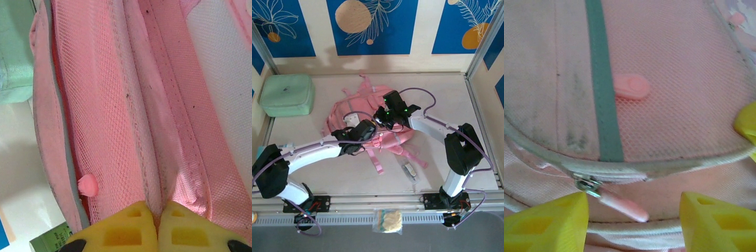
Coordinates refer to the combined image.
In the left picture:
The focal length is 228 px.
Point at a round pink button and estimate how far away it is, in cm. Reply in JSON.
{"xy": [88, 184], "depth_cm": 13.2}
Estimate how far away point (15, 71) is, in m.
0.371
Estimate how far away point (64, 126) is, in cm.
14.7
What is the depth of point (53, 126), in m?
0.157
